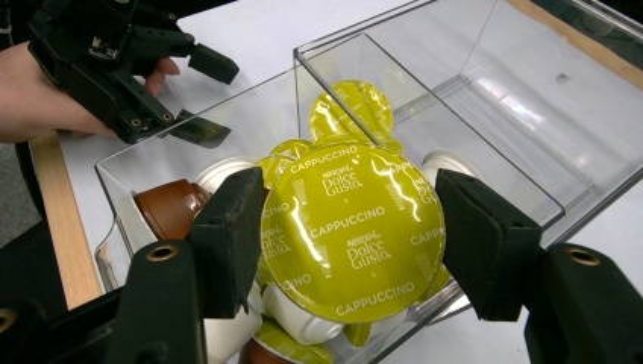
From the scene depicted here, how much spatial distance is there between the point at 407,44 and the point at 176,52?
0.570 ft

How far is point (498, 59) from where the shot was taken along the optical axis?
0.971ft

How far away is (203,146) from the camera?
193 mm

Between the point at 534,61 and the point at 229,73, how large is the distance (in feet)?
0.832

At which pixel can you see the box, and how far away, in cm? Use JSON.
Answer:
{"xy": [531, 97], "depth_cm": 29.7}

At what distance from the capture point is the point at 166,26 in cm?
25.7

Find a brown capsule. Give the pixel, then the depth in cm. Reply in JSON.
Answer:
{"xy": [170, 205], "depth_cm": 16.7}

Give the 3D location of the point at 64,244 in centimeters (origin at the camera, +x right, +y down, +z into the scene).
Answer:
(-20.3, 5.0, 25.9)

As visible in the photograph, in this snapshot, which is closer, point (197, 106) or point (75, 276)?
point (75, 276)

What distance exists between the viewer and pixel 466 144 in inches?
6.51

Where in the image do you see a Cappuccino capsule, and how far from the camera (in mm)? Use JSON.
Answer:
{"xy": [352, 217], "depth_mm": 92}

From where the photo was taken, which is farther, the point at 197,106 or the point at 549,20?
the point at 197,106

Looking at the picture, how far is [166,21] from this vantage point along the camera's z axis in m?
0.255

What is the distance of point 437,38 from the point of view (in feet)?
0.833

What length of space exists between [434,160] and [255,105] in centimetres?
10.7

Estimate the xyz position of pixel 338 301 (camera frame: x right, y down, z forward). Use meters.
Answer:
(0.005, 0.032, 0.088)

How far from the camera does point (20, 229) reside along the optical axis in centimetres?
89.2

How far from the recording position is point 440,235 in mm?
90

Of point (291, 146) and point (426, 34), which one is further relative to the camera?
point (426, 34)

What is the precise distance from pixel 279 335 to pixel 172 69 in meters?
0.217
